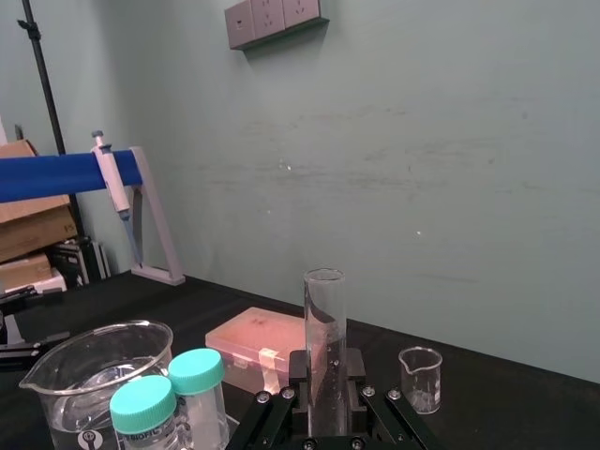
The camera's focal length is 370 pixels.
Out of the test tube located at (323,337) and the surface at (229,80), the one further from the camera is the surface at (229,80).
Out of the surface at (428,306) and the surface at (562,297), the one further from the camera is the surface at (428,306).
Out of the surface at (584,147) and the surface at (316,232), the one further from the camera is the surface at (316,232).
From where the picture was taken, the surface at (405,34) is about 661 mm away.
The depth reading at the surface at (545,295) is 624 mm.
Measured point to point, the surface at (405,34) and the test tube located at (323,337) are 670 mm apart.
